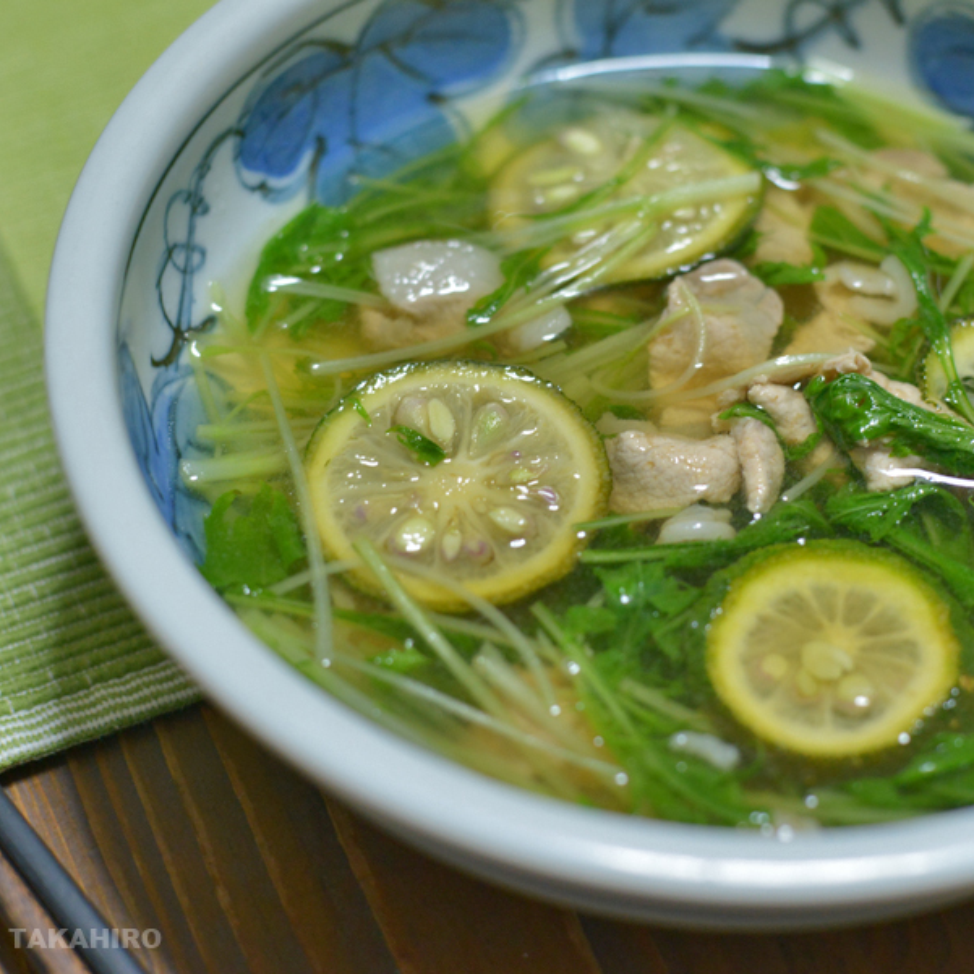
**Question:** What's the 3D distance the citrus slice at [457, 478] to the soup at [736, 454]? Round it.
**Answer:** 0.04 m

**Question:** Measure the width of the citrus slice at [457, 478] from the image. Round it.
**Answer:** 0.04 m

